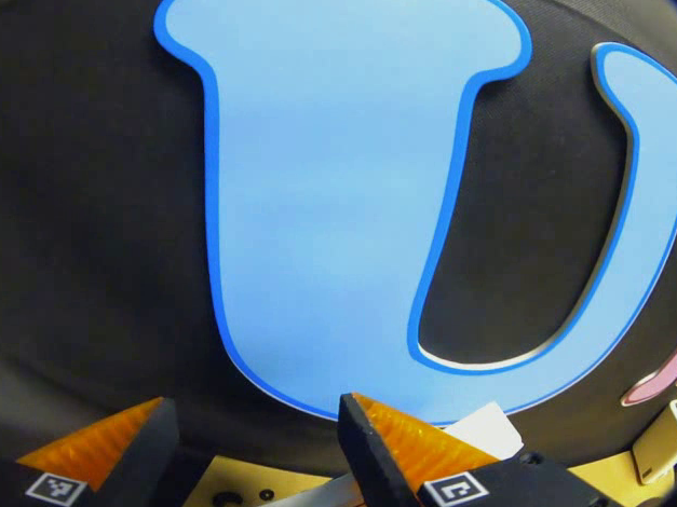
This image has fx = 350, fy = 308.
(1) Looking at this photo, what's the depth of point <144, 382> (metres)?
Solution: About 0.238 metres.
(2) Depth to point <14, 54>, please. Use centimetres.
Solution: About 11.3 centimetres.
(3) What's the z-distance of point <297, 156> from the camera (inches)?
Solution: About 5.9 inches.
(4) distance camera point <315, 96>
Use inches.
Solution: About 5.4 inches.
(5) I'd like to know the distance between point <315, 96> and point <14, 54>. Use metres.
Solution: About 0.212 metres.
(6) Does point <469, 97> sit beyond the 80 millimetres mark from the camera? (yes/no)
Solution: Yes.
